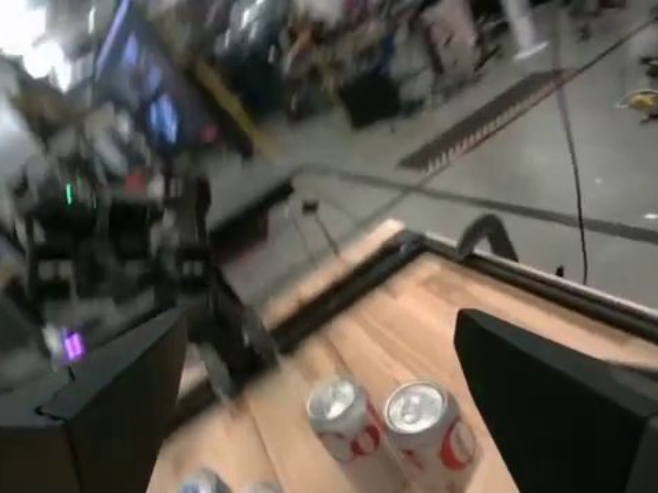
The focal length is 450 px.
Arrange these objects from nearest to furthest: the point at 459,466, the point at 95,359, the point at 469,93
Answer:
the point at 95,359
the point at 459,466
the point at 469,93

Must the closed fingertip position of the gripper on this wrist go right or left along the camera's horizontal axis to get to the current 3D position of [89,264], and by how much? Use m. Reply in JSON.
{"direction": "left", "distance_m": 0.230}

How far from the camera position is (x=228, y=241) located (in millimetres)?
1167

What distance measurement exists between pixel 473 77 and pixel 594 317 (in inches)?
194.25

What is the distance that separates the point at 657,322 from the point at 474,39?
16.384ft

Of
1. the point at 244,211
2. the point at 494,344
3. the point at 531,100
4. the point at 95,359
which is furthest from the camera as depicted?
the point at 531,100

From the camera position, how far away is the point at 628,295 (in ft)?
5.468

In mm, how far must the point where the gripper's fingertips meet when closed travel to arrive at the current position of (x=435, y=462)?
295

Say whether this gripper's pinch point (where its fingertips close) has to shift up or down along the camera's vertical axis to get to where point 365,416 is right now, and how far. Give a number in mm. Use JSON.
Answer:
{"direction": "down", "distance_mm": 134}

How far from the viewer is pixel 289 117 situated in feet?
15.344

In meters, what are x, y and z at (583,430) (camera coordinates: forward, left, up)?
(0.073, -0.039, -0.029)

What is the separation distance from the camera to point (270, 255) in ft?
11.244

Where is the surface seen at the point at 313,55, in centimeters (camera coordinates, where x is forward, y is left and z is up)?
(456.6, 17.4, 196.1)

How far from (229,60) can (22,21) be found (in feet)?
5.980

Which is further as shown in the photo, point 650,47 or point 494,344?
point 650,47

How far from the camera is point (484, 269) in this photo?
0.663 meters

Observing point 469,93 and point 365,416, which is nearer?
point 365,416

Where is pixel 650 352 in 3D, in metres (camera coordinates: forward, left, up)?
(0.456, -0.306, -0.102)

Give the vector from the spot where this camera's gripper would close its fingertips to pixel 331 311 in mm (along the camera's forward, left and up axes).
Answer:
(649, -2, -91)

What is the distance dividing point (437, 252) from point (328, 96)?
13.934ft

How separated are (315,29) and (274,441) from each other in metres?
4.627

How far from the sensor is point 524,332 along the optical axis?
0.094m

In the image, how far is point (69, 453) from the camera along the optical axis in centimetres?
5.6

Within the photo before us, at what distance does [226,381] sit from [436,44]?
4804 millimetres

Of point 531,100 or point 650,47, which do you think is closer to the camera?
point 650,47

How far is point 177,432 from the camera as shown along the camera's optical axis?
0.681 meters

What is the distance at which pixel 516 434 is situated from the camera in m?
0.089
